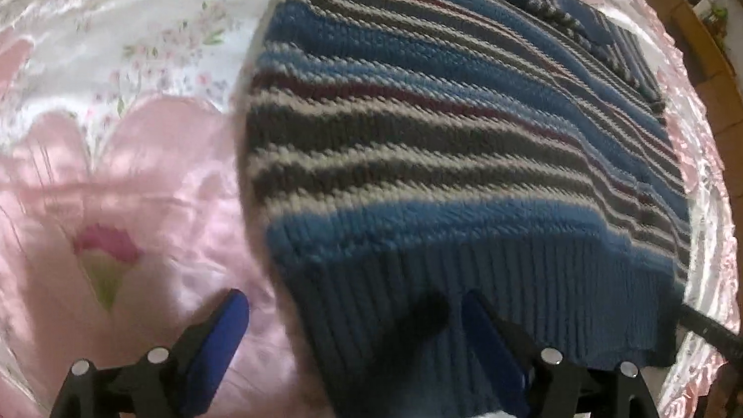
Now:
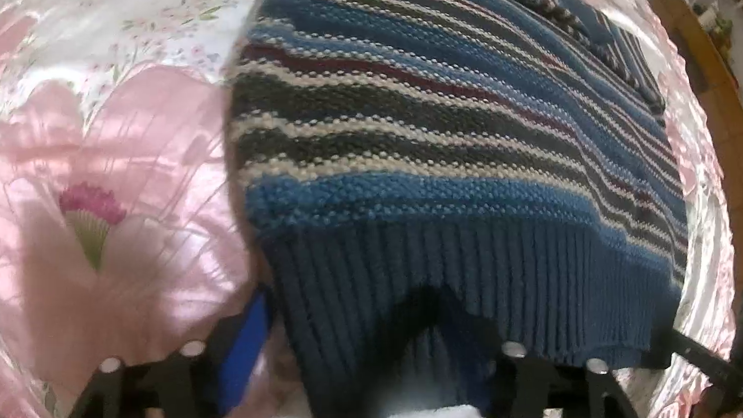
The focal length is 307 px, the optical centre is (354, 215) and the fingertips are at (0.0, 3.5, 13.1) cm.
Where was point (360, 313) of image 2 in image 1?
[384, 339]
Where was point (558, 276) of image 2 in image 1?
[567, 289]
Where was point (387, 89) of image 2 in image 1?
[400, 114]
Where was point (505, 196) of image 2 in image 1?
[517, 216]
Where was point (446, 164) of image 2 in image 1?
[460, 188]
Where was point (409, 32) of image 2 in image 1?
[417, 51]
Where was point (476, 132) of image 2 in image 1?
[487, 153]
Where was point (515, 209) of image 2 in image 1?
[526, 229]
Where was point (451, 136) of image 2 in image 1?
[463, 159]
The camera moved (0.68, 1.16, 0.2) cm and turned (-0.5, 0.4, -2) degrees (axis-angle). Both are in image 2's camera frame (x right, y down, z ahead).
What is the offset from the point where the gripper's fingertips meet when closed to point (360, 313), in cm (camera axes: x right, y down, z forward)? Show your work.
Match in image 1: (384, 339)
Lens distortion: too large to triangulate
Depth by eye ≈ 11.0 cm
Right of the camera = (x - centre x) * depth / focal length = (360 - 354) * 11.0 / 307 = 0.2 cm
Down from the camera = (y - centre y) * depth / focal length = (313 - 215) * 11.0 / 307 = 3.5 cm
From the fingertips = (right, down, depth) - fingertips = (0.2, 3.5, 11.0) - (0.0, 3.5, 13.1) = (0.2, 0.0, -2.1) cm
Between the fingers? yes
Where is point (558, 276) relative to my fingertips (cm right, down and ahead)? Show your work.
Match in image 1: (567, 289)
Lens distortion: too large to triangulate
Depth by eye ≈ 14.2 cm
Right of the camera ≈ 11.4 cm
Down from the camera ≈ 3.4 cm
From the fingertips = (right, down, depth) - fingertips = (11.4, 3.4, 14.2) - (0.0, 3.5, 13.1) = (11.4, -0.1, 1.1) cm
Between the fingers? no
